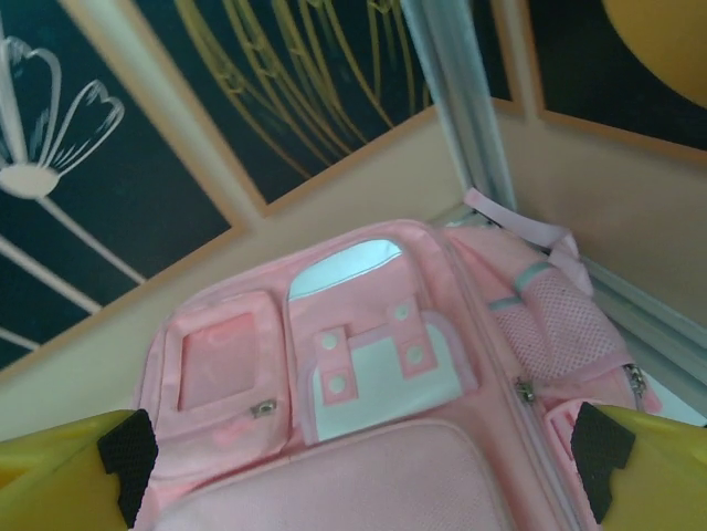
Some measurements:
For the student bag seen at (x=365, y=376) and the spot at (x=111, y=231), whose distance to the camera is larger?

The spot at (x=111, y=231)

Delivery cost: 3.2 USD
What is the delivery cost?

3.2 USD

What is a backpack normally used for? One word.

Carrying

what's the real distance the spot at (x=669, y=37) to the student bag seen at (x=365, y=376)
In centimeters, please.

~27.3 cm

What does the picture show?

A pink backpack with white panels sits in a corner in front of dark framed artwork, with yellow and black gripper fingers at the lower edges.

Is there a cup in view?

No, there is no cup in view.

